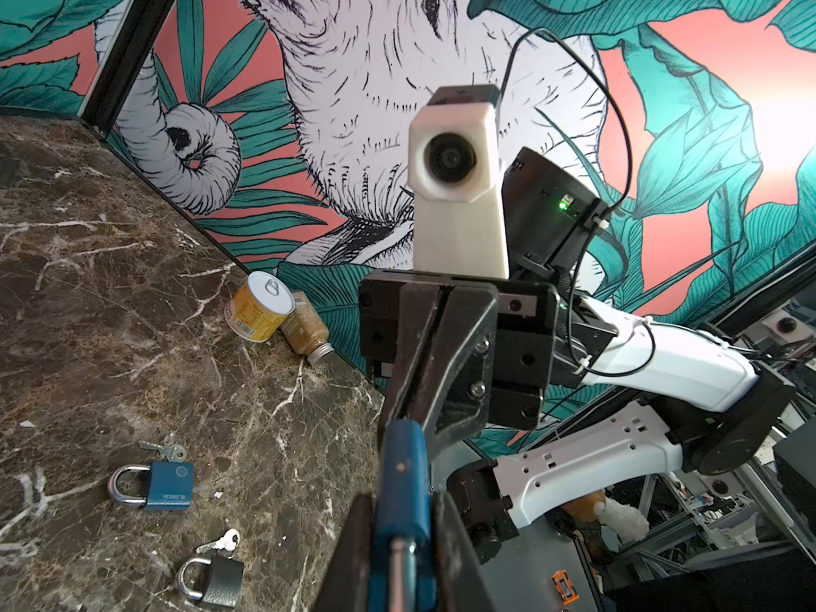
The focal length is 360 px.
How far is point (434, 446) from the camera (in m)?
0.131
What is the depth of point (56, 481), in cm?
26.9
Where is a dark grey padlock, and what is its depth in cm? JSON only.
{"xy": [213, 577], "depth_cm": 29.1}
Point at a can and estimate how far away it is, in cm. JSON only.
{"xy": [258, 306], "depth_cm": 48.2}
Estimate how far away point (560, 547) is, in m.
0.787
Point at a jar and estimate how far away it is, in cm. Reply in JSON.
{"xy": [306, 328], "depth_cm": 55.0}
